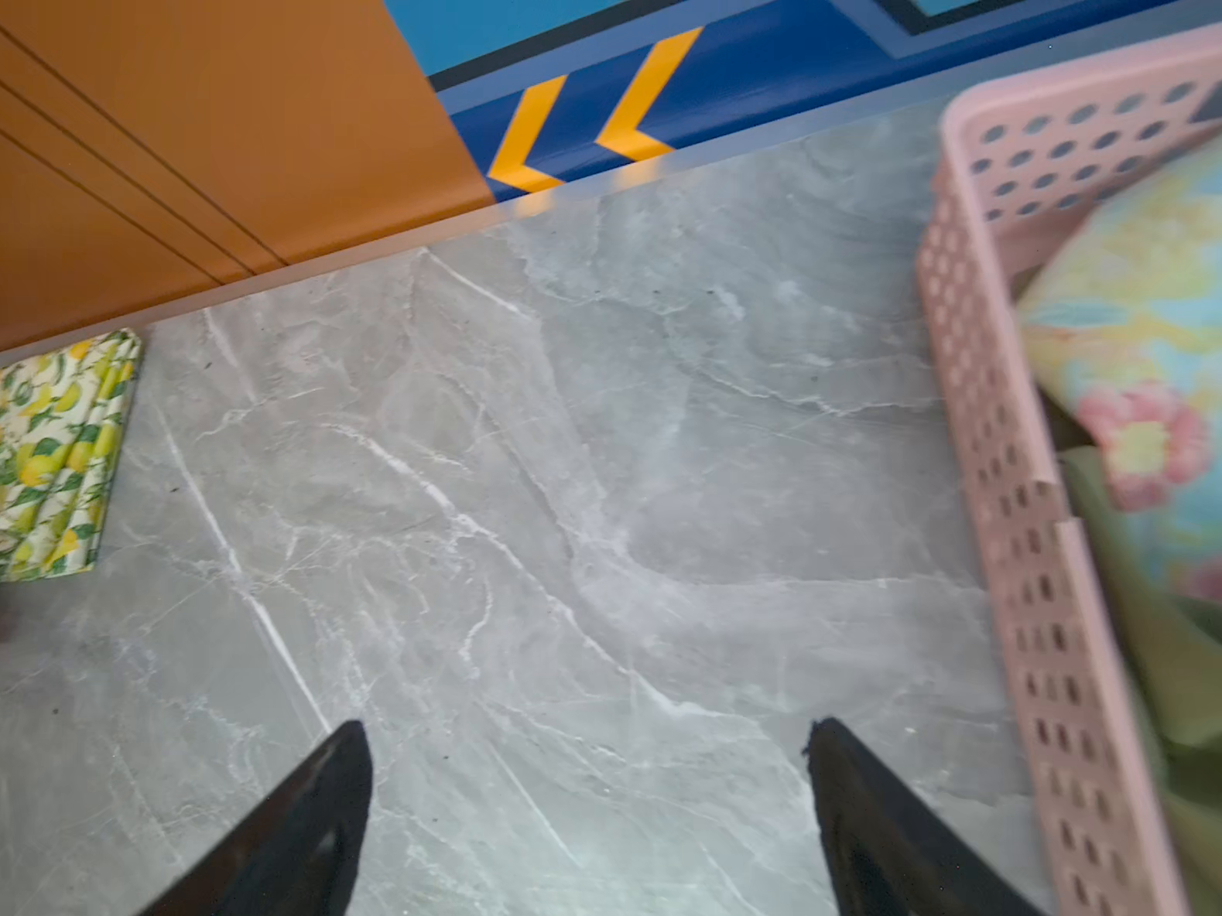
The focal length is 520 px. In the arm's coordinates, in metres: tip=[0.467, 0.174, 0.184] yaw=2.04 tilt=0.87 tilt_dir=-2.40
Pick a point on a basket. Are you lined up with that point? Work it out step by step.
Basket: pixel (990, 449)
Going straight down, the gripper lands at: (691, 692)
Offset right in the image ≈ 0.126 m
Offset up in the image ≈ 0.084 m
Image right, in the arm's axes = (cos(yaw), sin(yaw)) = (cos(2.04), sin(2.04)) = (-0.452, 0.892)
Image up, in the arm's axes = (-sin(yaw), cos(yaw)) = (-0.892, -0.452)
Move = offset right * image right + offset up * image up = 0.126 * (-0.452, 0.892) + 0.084 * (-0.892, -0.452) = (-0.132, 0.074) m
Target = tip + move = (0.467, 0.174) + (-0.132, 0.074) = (0.335, 0.248) m
Length of the move = sqrt((-0.132)^2 + 0.074^2) = 0.151 m
Lined up (within 0.02 m)? 0.151 >= 0.02, so no
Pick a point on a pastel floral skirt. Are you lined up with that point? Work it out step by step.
Pastel floral skirt: pixel (1189, 322)
Going straight down, the gripper lands at: (691, 692)
Offset right in the image ≈ 0.189 m
Offset up in the image ≈ 0.117 m
Image right, in the arm's axes = (cos(yaw), sin(yaw)) = (cos(2.04), sin(2.04)) = (-0.452, 0.892)
Image up, in the arm's axes = (-sin(yaw), cos(yaw)) = (-0.892, -0.452)
Move = offset right * image right + offset up * image up = 0.189 * (-0.452, 0.892) + 0.117 * (-0.892, -0.452) = (-0.190, 0.116) m
Target = tip + move = (0.467, 0.174) + (-0.190, 0.116) = (0.277, 0.290) m
Length of the move = sqrt((-0.190)^2 + 0.116^2) = 0.223 m
Lined up (within 0.02 m)? 0.223 >= 0.02, so no
